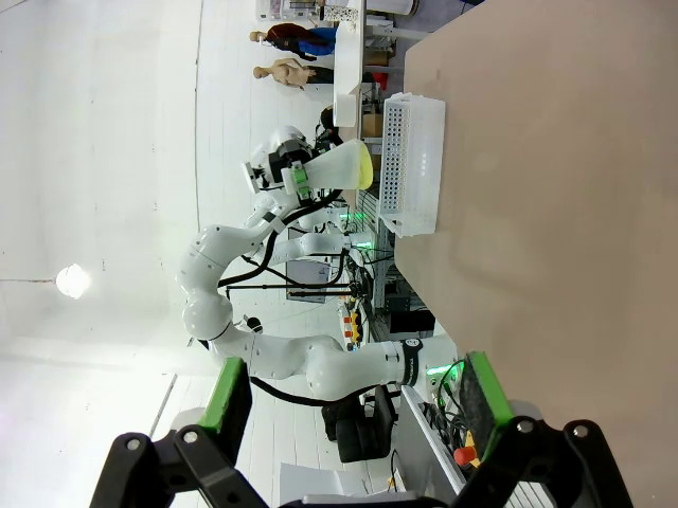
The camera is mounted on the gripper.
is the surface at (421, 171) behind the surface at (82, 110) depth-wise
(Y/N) N
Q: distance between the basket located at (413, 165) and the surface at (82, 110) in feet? 14.7 ft
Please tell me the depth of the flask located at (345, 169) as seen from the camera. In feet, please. 2.4 ft
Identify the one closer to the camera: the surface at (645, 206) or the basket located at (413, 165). the surface at (645, 206)
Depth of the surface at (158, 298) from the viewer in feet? 14.7 ft
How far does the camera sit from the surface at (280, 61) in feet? 12.7 ft
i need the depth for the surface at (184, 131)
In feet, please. 13.0 ft
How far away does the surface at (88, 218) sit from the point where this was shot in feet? 12.9 ft
